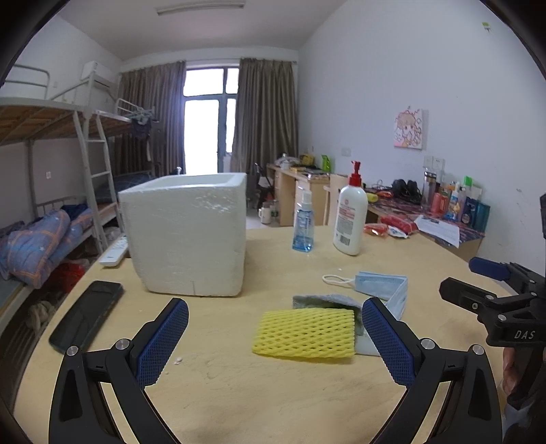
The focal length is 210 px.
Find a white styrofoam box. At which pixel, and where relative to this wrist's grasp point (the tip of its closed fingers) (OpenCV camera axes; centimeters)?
(187, 235), offset (-11.2, -3.8, 12.5)

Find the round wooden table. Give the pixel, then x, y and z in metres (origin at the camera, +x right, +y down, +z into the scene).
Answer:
(273, 393), at (-0.001, 0.150, 0.163)

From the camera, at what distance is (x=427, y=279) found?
345mm

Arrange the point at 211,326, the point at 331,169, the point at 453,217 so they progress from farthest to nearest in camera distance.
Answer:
the point at 331,169 → the point at 453,217 → the point at 211,326

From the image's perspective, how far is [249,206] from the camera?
343.5cm

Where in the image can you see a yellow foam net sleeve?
(303, 332)

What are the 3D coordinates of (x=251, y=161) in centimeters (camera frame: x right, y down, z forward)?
(-39.2, -130.4, 340.1)

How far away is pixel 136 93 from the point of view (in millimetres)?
2448

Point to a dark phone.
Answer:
(87, 315)

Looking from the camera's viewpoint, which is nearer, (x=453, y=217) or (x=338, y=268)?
(x=338, y=268)

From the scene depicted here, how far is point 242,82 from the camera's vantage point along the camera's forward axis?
9.408 feet

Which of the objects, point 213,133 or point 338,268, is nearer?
point 338,268

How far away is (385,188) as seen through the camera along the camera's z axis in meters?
1.316

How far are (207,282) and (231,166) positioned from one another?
3.506 metres

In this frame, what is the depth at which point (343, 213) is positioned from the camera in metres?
0.432

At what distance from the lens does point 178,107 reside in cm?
282.9

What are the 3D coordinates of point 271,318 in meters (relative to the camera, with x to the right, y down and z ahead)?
(-0.003, 0.097, 0.240)

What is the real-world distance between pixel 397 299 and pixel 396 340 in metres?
0.218

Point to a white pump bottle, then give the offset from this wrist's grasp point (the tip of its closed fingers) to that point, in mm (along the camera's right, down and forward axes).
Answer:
(350, 214), offset (158, -82, 281)

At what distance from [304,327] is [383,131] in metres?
1.783

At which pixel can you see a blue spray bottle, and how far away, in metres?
(303, 224), 0.433 metres

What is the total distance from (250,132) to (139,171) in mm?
2064

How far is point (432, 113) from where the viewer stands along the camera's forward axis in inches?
35.03
